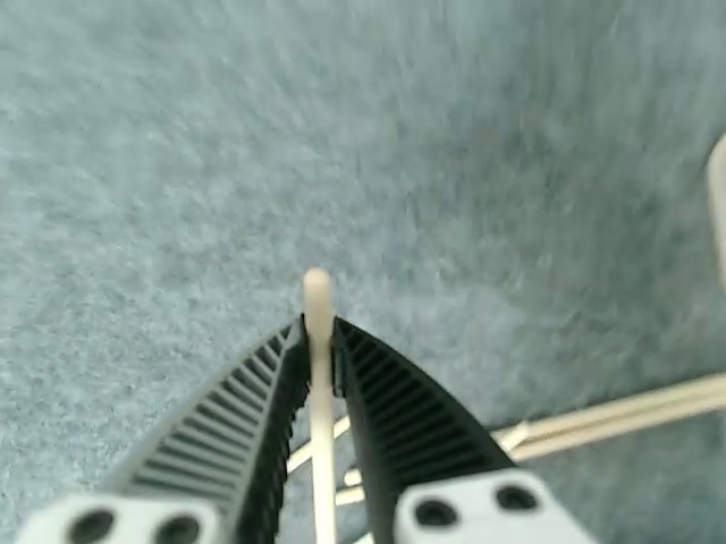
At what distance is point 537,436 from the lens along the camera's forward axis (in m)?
0.211

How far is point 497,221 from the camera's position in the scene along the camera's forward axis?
0.202 meters

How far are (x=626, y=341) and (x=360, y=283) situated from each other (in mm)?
108

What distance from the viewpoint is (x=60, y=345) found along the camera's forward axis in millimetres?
230

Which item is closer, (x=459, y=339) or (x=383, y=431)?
(x=383, y=431)

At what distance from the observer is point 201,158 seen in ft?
0.693

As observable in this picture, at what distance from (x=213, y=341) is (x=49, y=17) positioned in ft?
0.490

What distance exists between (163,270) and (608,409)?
193mm

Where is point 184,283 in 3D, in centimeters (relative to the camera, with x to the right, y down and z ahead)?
(-7.6, 0.4, 22.0)

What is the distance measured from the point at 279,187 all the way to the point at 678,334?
0.169 meters

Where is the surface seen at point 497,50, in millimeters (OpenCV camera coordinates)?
(51, -84, 193)

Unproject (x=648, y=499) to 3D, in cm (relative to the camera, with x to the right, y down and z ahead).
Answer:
(11.7, 9.2, 21.0)

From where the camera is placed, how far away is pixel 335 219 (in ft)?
0.686

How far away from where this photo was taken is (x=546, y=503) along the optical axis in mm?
72

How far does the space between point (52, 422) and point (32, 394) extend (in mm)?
16

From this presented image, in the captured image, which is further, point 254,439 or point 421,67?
point 421,67

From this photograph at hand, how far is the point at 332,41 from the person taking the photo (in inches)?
7.83

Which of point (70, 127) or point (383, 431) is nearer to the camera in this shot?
point (383, 431)

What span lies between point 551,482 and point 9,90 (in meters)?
0.280

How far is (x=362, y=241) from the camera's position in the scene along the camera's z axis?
0.209 meters

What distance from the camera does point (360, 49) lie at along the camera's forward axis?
7.81 inches
